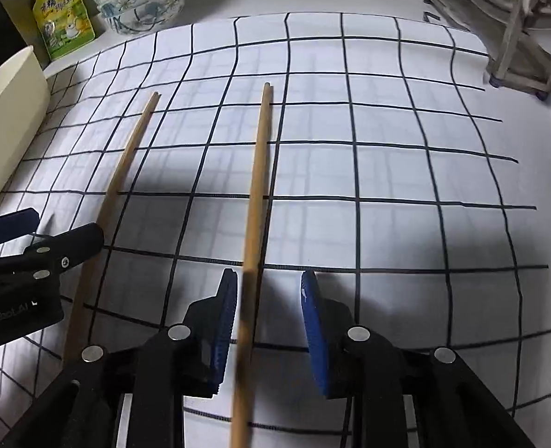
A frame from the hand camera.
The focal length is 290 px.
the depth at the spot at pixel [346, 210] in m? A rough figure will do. 0.15 m.
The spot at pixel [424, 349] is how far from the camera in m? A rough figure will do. 0.11 m.
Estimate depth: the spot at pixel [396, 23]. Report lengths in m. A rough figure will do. 0.18 m.
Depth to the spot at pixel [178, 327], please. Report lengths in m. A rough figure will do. 0.08 m.
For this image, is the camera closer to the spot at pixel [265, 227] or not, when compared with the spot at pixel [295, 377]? No.
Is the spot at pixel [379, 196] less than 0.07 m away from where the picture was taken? No.
